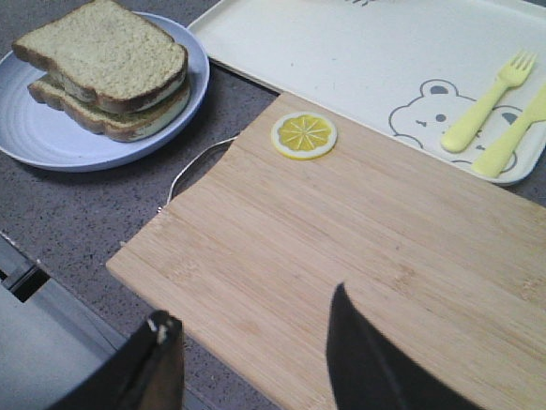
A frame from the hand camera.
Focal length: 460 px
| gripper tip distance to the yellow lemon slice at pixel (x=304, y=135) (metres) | 0.317 |
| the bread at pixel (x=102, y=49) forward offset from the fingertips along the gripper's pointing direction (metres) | 0.367 |
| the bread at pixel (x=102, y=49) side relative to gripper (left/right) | left |
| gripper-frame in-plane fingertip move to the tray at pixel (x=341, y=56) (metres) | 0.099 right / 0.055 up |
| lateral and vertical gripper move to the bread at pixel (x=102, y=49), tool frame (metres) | 0.138 left / 0.063 up |
